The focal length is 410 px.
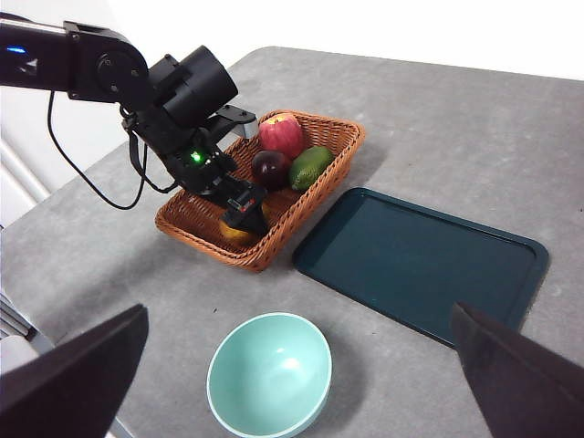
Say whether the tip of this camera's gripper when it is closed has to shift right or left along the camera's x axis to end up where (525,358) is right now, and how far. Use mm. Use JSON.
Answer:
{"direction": "right", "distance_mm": 47}

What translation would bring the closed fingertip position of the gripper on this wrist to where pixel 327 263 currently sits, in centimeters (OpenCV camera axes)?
(3.4, 2.8, 39.6)

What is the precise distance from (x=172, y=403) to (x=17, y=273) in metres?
0.380

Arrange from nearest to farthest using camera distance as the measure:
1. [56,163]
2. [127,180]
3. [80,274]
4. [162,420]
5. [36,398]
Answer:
[36,398], [162,420], [80,274], [127,180], [56,163]

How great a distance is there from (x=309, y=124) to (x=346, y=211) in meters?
0.168

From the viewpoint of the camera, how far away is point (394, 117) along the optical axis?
2.328 feet

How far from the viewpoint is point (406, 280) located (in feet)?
1.558

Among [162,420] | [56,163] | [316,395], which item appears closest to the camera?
[316,395]

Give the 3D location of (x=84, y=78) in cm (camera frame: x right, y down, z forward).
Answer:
(-18.9, -12.3, 36.4)

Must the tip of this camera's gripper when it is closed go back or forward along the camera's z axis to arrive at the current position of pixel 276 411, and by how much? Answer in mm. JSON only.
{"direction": "forward", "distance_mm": 285}

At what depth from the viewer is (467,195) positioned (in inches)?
21.61

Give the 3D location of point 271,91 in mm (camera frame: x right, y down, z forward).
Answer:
(-59, -267, 872)

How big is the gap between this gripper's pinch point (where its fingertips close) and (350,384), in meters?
0.325

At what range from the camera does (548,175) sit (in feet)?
1.778

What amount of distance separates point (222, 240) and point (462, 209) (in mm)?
326

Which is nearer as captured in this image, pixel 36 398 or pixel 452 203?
pixel 36 398

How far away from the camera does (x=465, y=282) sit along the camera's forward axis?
457mm

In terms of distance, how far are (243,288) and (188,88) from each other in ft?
0.819

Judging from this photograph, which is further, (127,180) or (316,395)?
(127,180)

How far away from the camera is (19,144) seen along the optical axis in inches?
51.61

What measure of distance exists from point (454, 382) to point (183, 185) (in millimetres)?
351

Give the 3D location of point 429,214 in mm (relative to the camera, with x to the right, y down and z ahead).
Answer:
(169, -4, 535)

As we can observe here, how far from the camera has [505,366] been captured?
3.71 inches

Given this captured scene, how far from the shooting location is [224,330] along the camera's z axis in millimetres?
488

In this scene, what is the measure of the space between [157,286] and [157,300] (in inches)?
0.97

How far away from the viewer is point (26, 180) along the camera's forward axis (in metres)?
1.369

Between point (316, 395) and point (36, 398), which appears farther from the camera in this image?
point (316, 395)
